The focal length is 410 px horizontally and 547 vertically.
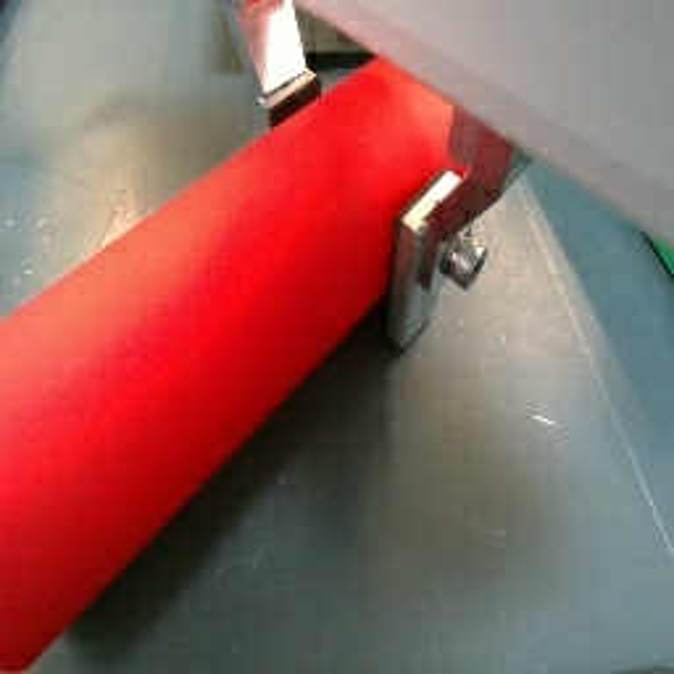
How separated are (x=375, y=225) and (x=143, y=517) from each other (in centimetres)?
8.7

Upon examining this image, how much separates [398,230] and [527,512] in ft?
0.232

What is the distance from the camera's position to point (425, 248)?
0.392 feet

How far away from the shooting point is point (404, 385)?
132 millimetres

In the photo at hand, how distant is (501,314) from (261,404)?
87 mm

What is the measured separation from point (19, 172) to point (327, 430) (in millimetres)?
156

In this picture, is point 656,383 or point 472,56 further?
point 656,383

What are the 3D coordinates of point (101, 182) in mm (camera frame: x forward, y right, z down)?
(170, -95, -48)

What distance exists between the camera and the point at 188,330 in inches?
3.89

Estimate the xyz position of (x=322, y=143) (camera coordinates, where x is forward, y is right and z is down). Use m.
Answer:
(0.121, -0.002, -0.043)

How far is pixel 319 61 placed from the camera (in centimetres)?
20.8

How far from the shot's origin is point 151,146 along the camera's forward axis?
0.181 m

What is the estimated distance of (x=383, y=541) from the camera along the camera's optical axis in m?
0.111

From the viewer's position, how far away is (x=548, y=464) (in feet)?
0.398

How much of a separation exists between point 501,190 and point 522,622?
83 millimetres

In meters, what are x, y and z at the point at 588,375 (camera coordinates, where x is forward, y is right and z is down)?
(0.135, 0.086, 0.010)

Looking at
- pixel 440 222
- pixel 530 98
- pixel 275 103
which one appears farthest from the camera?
pixel 275 103

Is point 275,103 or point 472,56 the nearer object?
point 472,56

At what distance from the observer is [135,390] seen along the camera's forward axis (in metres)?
0.093

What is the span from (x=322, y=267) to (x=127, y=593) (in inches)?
3.23

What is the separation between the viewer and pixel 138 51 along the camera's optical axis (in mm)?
214

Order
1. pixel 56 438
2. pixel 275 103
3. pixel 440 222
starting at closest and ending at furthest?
1. pixel 56 438
2. pixel 440 222
3. pixel 275 103
